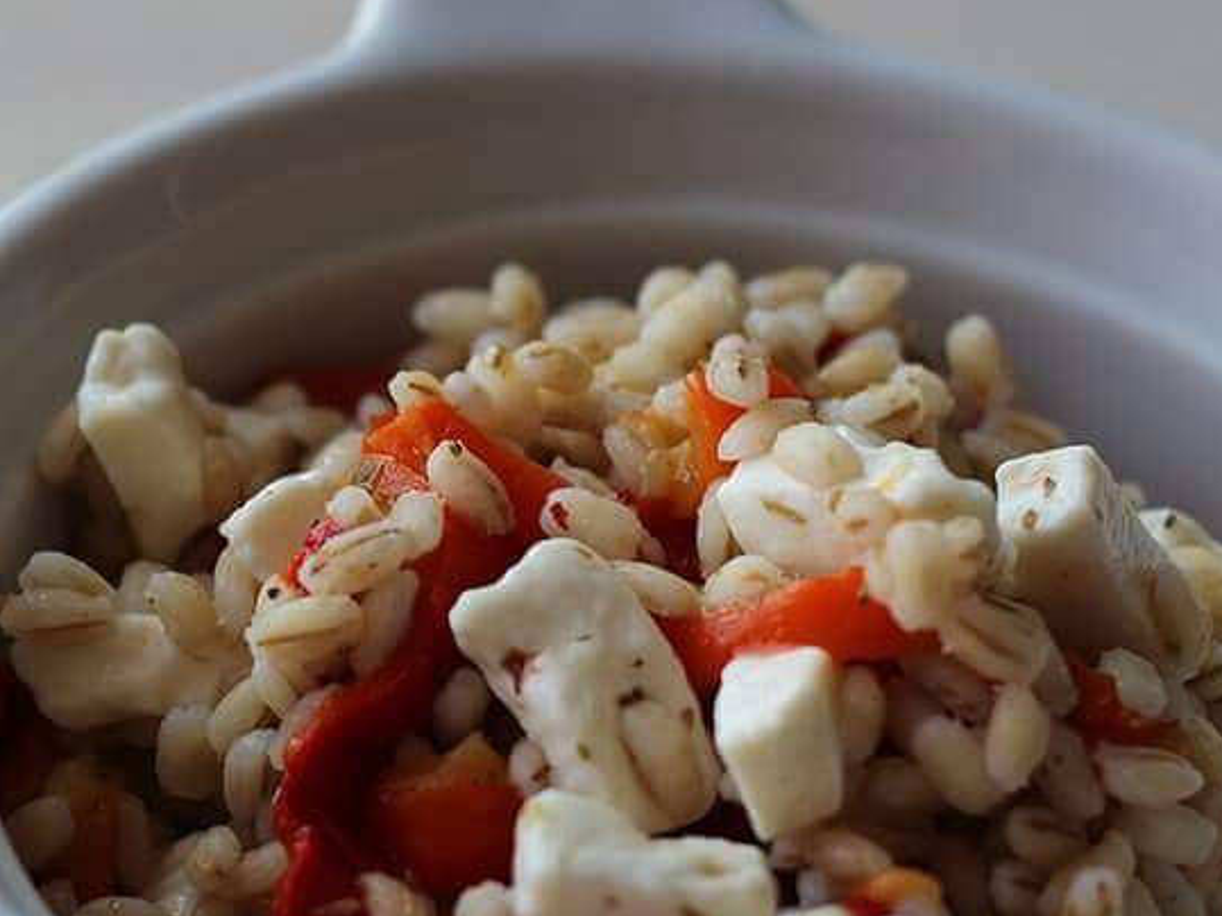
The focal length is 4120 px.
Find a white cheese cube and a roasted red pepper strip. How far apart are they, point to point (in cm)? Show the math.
White cheese cube: at (592, 683), depth ≈ 31.6 cm
Roasted red pepper strip: at (379, 708), depth ≈ 32.8 cm
Difference in the image plane ≈ 1.6 cm
Depth difference = 32.8 − 31.6 = 1.2 cm
Total distance = √(difference in the image plane² + depth difference²) = √(1.6² + 1.2²) = 2.0 cm
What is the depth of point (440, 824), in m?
0.323
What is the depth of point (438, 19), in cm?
39.7
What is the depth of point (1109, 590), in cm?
32.5
